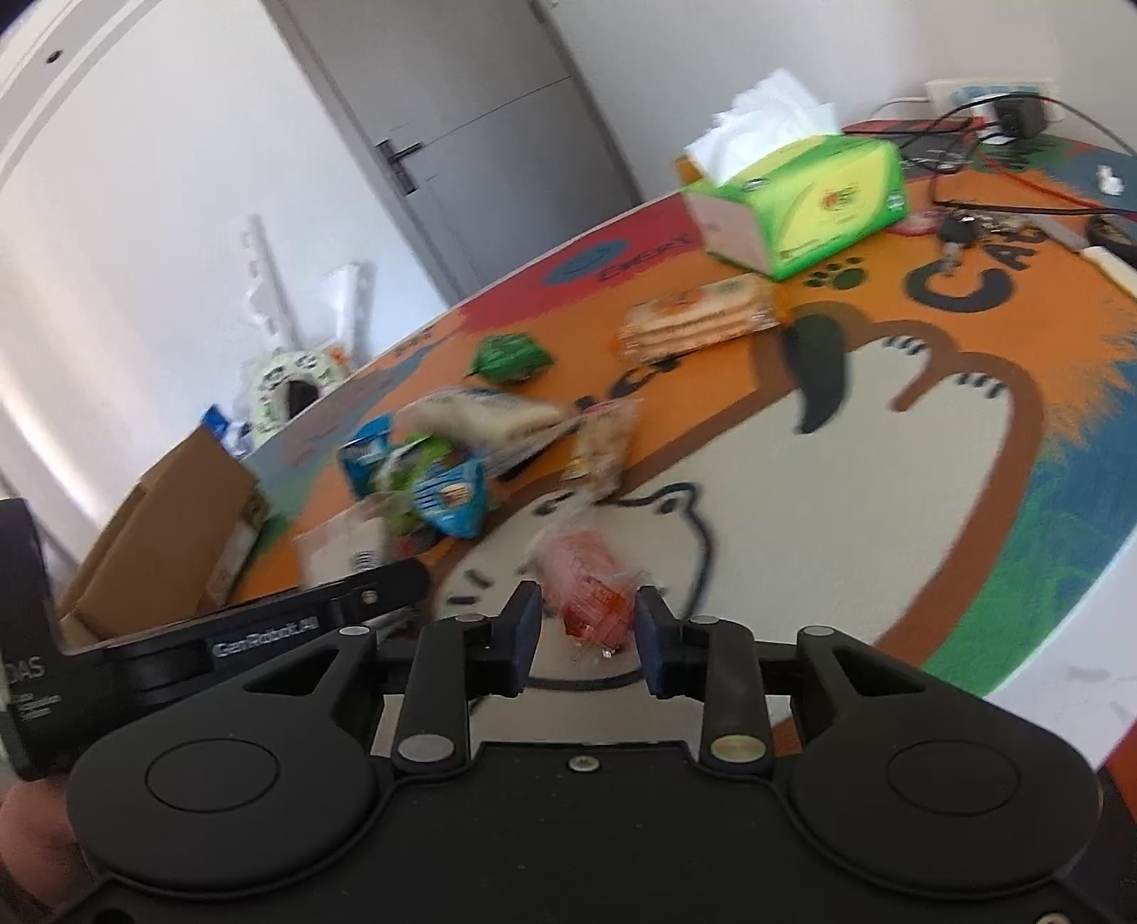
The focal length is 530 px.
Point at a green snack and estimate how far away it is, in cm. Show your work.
Position in the image: (507, 357)
Endpoints: (473, 361), (550, 356)
Size in pixels = sqrt((550 - 473)^2 + (361 - 356)^2) = 77 px
Physical size: about 5.2 cm
Distance from the camera = focal length * physical size / size in pixels = 530 * 5.2 / 77 = 35.8 cm
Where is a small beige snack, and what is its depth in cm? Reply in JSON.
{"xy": [728, 309], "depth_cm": 26.5}
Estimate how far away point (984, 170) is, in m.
0.307
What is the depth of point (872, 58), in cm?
52.7
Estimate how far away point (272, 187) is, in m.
1.506
